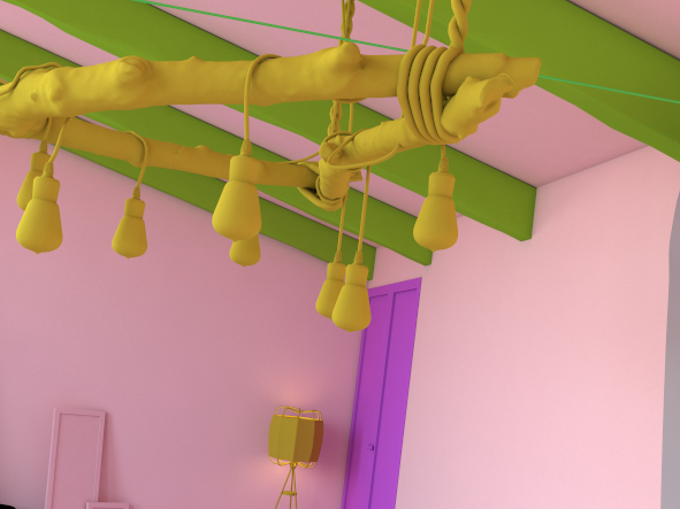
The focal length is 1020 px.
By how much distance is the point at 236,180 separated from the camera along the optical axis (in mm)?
2136

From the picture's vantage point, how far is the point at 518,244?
221 inches

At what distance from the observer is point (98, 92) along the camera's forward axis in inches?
88.8

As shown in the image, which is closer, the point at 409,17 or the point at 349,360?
the point at 409,17

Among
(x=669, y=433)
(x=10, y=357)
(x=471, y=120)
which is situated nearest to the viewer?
(x=471, y=120)

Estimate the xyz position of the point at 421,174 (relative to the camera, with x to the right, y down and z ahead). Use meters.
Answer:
(0.43, -0.42, 5.33)

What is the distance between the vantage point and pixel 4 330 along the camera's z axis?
27.5 ft

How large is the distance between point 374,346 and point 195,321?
153 centimetres

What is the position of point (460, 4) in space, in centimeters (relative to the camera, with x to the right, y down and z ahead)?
(25, -52, 217)

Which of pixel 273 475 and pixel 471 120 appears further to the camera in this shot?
pixel 273 475

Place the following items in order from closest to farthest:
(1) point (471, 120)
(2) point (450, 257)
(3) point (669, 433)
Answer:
(1) point (471, 120) < (3) point (669, 433) < (2) point (450, 257)

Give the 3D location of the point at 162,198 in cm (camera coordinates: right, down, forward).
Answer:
(-148, -47, 872)

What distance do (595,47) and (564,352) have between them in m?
1.83

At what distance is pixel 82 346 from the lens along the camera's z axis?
8.48 m

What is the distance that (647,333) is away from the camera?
4047mm

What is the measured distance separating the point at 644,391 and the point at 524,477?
1.23 meters

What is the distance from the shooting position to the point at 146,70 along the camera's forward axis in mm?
2213

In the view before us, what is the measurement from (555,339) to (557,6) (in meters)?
2.01

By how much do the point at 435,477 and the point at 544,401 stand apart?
1.68m

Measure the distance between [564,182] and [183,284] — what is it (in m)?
4.38

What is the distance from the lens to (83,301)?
851 centimetres

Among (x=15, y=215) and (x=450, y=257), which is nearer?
(x=450, y=257)

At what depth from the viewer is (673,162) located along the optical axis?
4057mm
